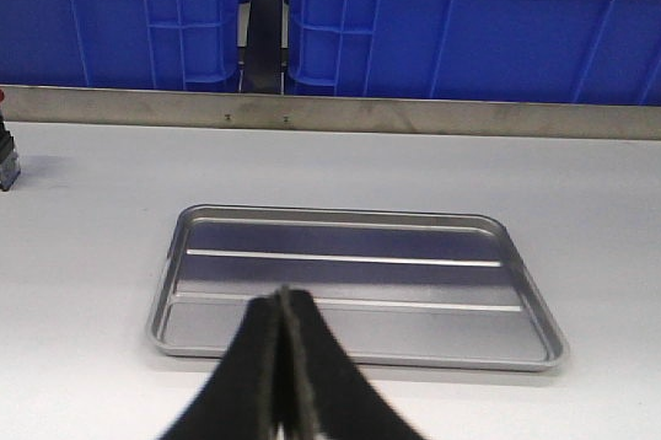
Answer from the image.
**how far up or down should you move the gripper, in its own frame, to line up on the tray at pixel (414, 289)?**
Down 13.6 centimeters.

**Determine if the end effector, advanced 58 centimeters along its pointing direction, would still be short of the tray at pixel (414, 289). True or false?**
False.

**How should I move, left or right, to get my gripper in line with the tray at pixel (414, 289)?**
Right.

